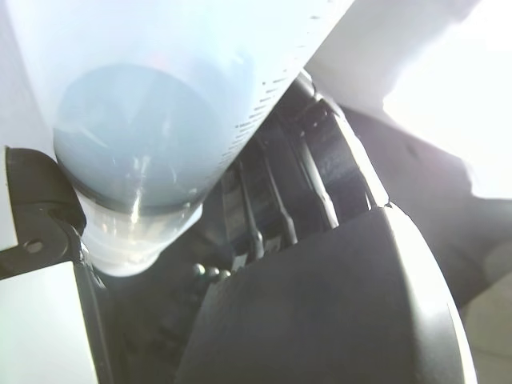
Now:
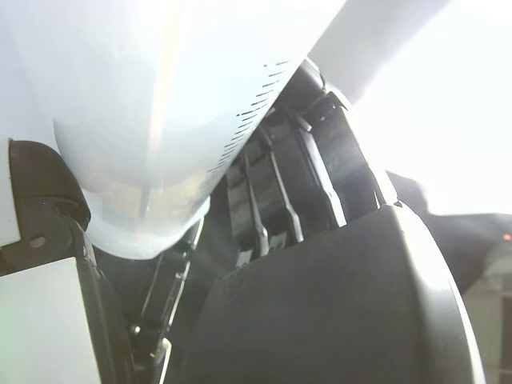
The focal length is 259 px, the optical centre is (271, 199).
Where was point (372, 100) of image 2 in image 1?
[424, 76]
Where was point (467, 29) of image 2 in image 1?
out of view
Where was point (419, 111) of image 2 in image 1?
[475, 91]
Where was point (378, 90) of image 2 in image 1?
[432, 65]
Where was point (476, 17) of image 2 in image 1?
out of view
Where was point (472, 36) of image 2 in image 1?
out of view
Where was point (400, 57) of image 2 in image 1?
[461, 29]
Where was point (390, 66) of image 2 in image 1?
[448, 38]
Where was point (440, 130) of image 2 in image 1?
[496, 113]
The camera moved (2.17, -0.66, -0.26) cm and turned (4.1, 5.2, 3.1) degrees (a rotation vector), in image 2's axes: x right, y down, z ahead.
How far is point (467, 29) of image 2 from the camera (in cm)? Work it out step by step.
Match in image 1: out of view, so can't triangulate
Depth ≈ 34.3 cm
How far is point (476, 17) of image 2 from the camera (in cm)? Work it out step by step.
Match in image 1: out of view, so can't triangulate
Depth ≈ 32.9 cm
